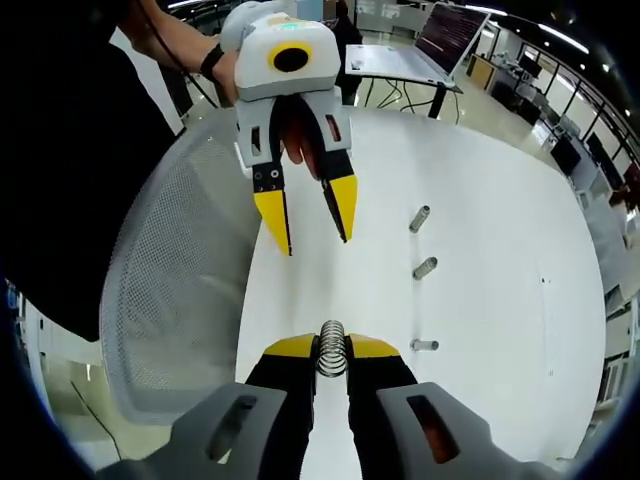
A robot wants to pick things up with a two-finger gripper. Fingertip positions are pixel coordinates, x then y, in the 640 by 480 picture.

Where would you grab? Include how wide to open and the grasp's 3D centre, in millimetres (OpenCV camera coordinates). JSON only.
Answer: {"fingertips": [[415, 258], [432, 280]], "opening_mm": 38, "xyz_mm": [130, 34, 267]}

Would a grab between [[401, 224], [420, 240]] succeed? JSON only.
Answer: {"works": false, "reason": "misses"}

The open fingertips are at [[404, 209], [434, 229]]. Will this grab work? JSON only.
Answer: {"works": true}

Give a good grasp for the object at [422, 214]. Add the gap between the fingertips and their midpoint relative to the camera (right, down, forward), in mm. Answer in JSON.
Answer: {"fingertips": [[409, 213], [428, 227]], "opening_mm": 37, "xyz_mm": [138, -37, 300]}

